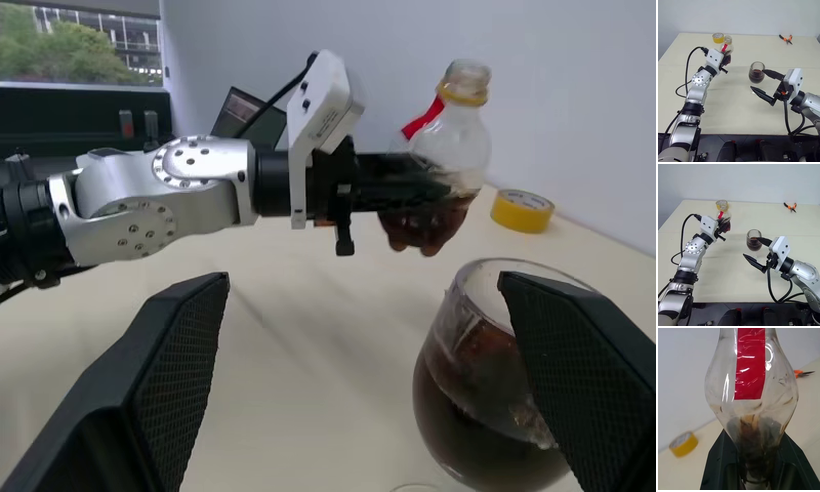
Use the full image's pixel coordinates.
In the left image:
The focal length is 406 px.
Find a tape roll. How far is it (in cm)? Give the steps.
Position in the image: (522, 209)
Edge pixels: (495, 202), (550, 220)
Size in the image = sqrt((550 - 495)^2 + (220 - 202)^2) = 58 px
Real size ≈ 8.8 cm
Depth = focal length * real size / size in the image = 406 * 8.8 / 58 = 61.6 cm
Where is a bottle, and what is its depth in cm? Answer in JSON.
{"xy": [446, 153], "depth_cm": 27.1}
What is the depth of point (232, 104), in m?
1.107
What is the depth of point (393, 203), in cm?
28.4
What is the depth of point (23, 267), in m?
0.240
